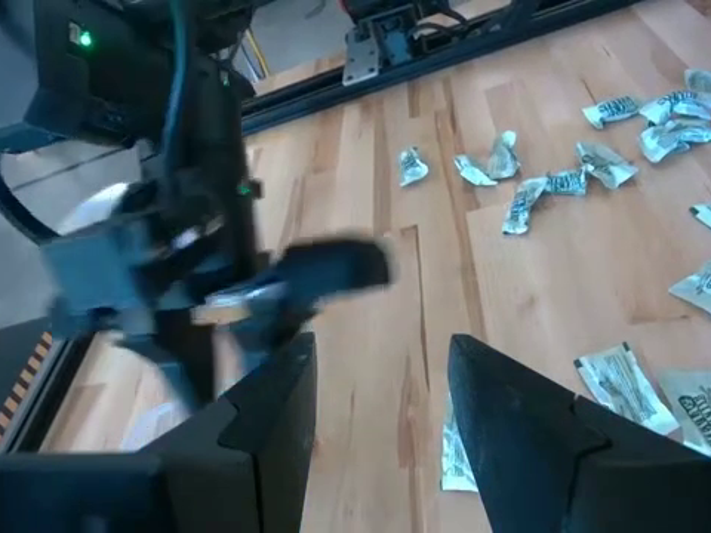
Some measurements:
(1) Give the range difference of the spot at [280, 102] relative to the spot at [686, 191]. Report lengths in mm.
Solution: 334 millimeters
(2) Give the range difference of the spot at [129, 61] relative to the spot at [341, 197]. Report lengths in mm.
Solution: -321 millimeters
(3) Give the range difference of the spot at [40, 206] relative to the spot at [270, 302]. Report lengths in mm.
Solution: 2909 millimeters
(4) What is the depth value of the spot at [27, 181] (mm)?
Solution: 3541 millimeters
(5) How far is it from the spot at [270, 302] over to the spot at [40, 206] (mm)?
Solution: 3594 millimeters
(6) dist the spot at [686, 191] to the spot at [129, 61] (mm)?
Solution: 376 millimeters
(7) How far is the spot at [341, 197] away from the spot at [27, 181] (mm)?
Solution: 3956 millimeters
